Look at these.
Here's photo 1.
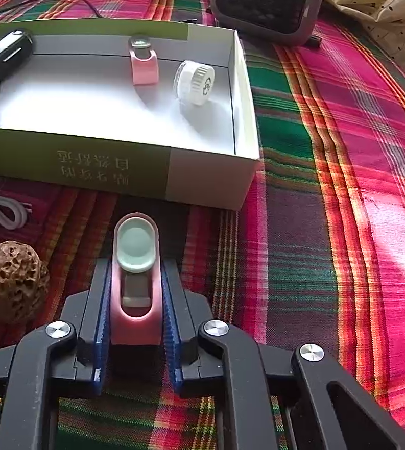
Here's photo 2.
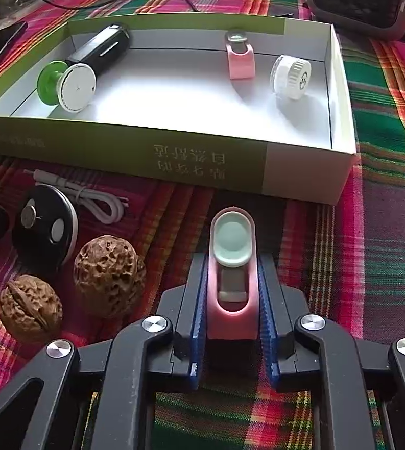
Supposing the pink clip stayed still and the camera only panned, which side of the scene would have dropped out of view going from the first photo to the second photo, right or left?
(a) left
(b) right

b

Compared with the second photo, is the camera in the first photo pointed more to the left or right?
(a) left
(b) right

b

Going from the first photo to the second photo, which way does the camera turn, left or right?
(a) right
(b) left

b

